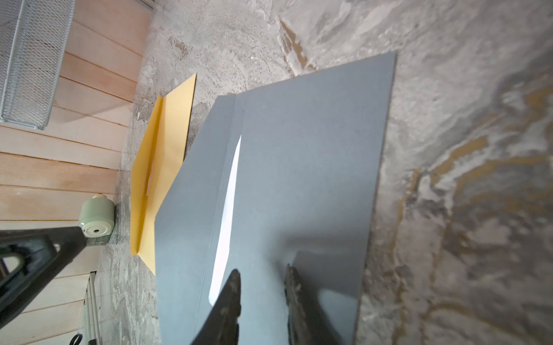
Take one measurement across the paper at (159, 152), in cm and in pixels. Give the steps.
Actual span ≈ 22.5 cm
Edge pixels: (135, 254), (176, 88)
Apparent span = sqrt((176 - 135)^2 + (254 - 88)^2) = 171 px
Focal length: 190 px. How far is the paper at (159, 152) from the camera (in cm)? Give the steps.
Distance from the camera = focal length * actual span / apparent span = 190 * 22.5 / 171 = 25.0 cm
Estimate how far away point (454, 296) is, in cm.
6.0
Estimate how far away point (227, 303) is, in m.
0.07
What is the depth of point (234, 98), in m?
0.16
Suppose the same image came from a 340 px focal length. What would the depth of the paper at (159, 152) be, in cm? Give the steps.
Distance from the camera = focal length * actual span / apparent span = 340 * 22.5 / 171 = 44.7 cm
